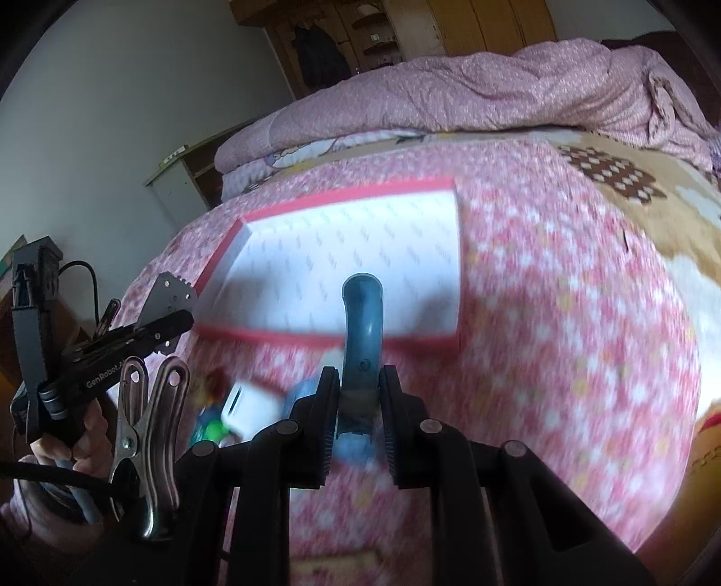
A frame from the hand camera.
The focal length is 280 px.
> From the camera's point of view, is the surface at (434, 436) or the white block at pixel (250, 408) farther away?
The white block at pixel (250, 408).
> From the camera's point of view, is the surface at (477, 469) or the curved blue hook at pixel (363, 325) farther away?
The curved blue hook at pixel (363, 325).
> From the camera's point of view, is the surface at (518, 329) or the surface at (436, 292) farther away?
The surface at (436, 292).
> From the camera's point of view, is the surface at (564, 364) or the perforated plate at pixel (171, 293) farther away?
The perforated plate at pixel (171, 293).
